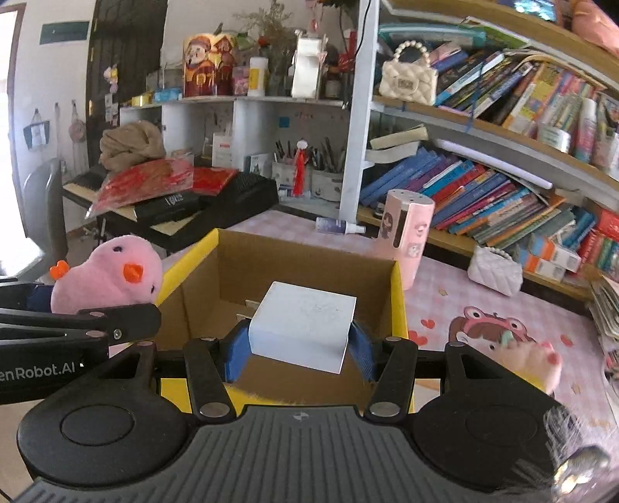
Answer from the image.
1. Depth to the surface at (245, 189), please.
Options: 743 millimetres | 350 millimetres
743 millimetres
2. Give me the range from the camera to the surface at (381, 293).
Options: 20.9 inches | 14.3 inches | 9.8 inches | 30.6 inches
14.3 inches
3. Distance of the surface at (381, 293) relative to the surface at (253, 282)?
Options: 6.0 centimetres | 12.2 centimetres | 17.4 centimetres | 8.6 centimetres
17.4 centimetres
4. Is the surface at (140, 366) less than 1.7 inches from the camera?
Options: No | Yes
No
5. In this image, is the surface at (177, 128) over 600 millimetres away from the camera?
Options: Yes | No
Yes
